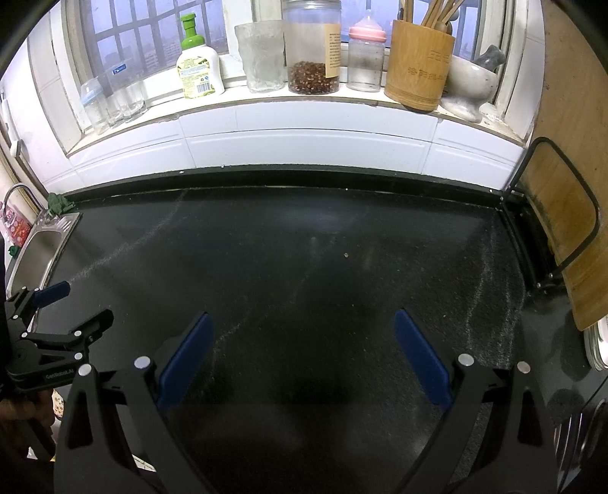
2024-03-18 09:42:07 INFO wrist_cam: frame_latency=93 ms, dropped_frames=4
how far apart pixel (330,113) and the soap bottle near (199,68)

23.9 centimetres

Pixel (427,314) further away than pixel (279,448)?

yes

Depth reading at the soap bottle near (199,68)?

27.1 centimetres

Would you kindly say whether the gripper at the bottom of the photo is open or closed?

It is open.

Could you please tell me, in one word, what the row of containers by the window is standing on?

Windowsill

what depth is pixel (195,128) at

34.2 centimetres

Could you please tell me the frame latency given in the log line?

The frame latency in the log line is 93 ms.

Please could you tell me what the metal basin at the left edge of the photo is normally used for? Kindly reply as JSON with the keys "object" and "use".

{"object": "sink", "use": "washing dishes, food and hands"}

